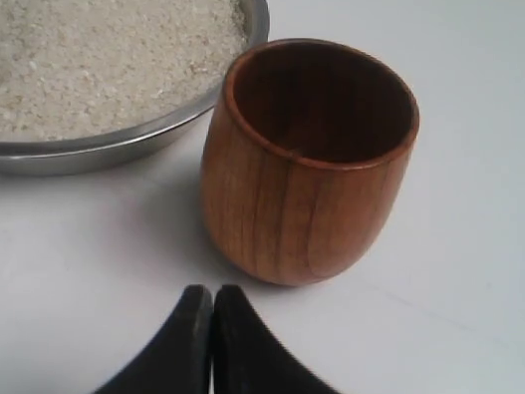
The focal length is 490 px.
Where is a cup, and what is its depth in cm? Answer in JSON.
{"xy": [306, 199], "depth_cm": 15.5}
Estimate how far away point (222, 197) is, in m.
0.18
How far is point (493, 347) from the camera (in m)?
0.20
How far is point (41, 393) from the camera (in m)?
0.17
